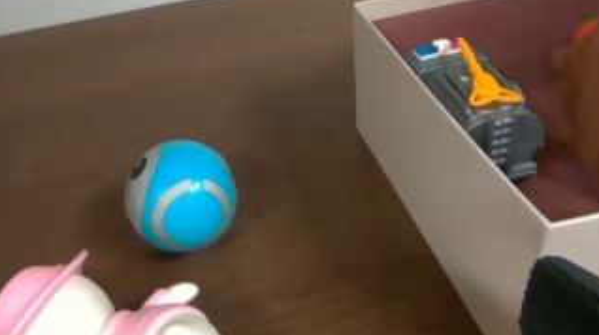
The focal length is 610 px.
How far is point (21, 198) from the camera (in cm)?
39.4
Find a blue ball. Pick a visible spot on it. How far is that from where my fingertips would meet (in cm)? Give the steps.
Where the fingertips would meet: at (231, 293), depth ~ 9.5 cm
Blue ball: at (183, 200), depth ~ 30.4 cm
Ahead = object depth - fingertip depth = 30.4 - 9.5 = 20.9 cm
Right of the fingertips ~ -2.6 cm
Down from the fingertips ~ 2.8 cm
Distance = sqrt(ahead**2 + right**2 + down**2) = sqrt(20.9**2 + (-2.6)**2 + 2.8**2) = 21.2 cm
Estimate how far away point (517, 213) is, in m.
0.213
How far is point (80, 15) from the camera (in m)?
0.627
